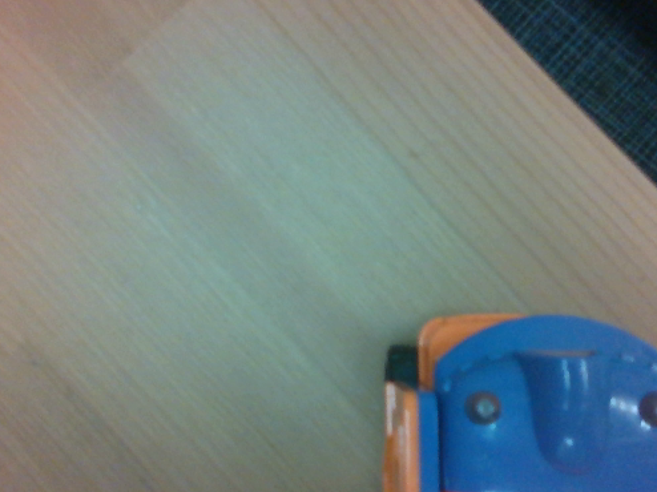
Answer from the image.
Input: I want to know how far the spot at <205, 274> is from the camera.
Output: About 20.5 cm
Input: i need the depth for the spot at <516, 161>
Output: About 20.5 cm
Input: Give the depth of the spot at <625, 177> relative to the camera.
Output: About 20.5 cm
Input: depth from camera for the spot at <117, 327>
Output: About 20.5 cm
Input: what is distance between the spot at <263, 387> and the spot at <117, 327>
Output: About 4.0 cm
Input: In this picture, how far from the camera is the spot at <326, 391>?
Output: About 20.2 cm
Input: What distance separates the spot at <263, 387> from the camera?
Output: About 20.3 cm
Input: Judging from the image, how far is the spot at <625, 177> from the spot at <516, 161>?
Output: About 2.7 cm
